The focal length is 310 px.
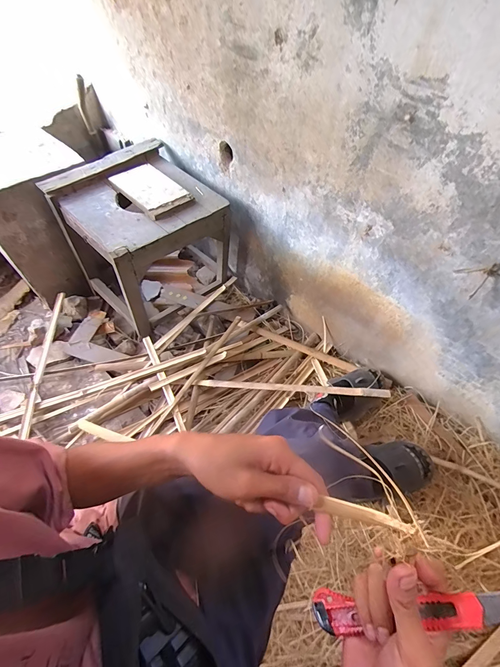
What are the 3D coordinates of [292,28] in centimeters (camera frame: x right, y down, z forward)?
(8.9, -63.4, 64.3)

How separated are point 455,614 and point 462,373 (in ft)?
2.45

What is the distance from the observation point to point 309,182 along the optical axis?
0.82 m

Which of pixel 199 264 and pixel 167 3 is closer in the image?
pixel 167 3

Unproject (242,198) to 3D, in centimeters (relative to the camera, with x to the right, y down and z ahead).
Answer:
(-2.4, -45.0, 102.8)

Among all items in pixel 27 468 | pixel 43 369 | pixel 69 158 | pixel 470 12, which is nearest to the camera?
pixel 27 468

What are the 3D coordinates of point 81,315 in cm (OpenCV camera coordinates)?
(-66.9, -7.0, 123.0)

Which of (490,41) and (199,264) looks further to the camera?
(199,264)

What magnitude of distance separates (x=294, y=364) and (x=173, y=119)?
92.9cm

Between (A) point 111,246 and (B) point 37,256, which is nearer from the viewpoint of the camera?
(A) point 111,246

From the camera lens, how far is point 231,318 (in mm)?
1225

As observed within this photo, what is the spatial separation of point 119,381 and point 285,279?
663 millimetres

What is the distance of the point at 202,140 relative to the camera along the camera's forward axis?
1009 millimetres

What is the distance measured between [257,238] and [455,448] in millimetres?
913

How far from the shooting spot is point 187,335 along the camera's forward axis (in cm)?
115.4

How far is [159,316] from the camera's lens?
1194mm

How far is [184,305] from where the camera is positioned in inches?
48.01

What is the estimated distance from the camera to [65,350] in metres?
1.07

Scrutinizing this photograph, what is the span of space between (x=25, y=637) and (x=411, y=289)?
898 millimetres

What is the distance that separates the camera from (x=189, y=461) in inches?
11.72

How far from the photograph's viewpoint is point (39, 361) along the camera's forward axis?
41.74 inches

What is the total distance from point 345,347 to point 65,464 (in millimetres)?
933

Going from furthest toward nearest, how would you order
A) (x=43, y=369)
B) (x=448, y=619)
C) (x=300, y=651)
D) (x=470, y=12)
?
(x=43, y=369)
(x=300, y=651)
(x=470, y=12)
(x=448, y=619)
